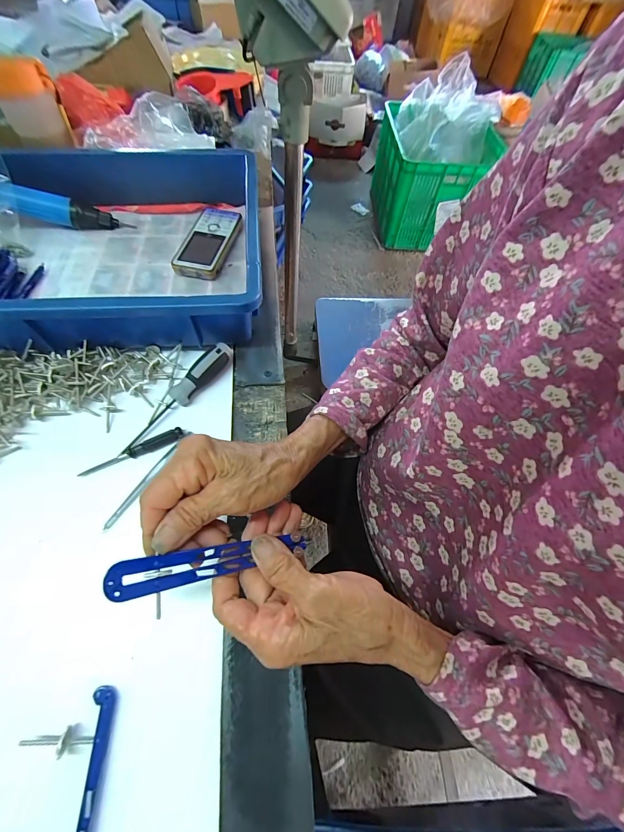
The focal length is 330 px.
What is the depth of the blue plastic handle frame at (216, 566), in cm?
20.7
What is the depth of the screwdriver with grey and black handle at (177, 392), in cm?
32.4
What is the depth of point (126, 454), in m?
0.296
